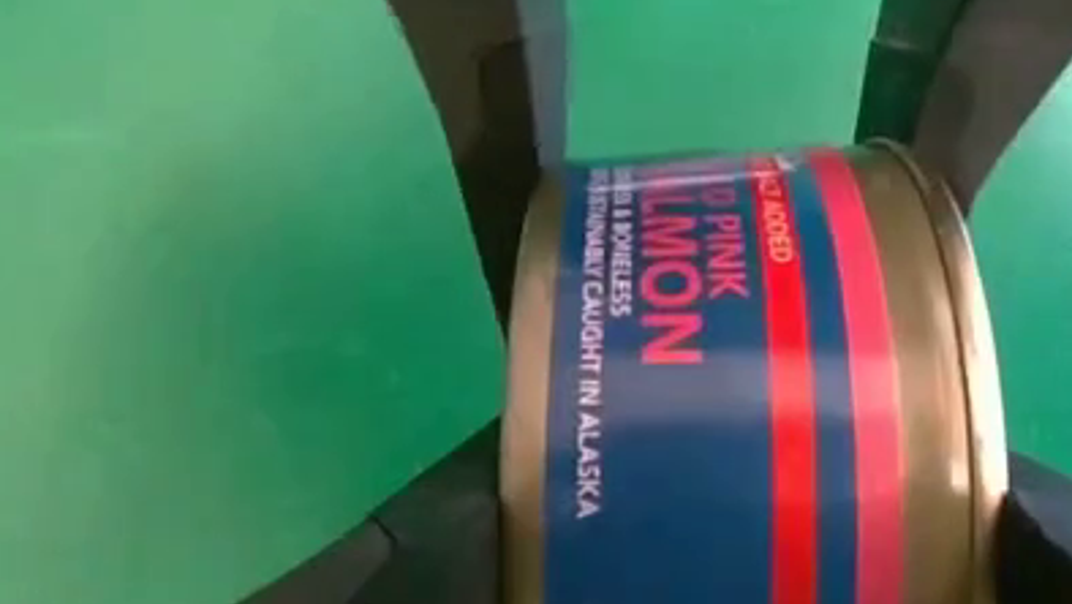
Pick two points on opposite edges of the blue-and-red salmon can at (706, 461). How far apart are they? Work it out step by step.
Actual span ≈ 4.5 cm
Opposite edges: (504, 461), (1005, 461)
Apparent span = 1005 - 504 = 501 px
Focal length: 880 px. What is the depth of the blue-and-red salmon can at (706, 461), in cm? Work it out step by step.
Depth = focal length · actual span / apparent span = 880 · 4.5 / 501 = 7.9 cm
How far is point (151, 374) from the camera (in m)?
0.161
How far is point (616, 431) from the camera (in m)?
0.079
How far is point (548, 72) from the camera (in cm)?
11.4
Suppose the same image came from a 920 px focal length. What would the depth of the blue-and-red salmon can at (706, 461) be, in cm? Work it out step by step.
Depth = focal length · actual span / apparent span = 920 · 4.5 / 501 = 8.3 cm
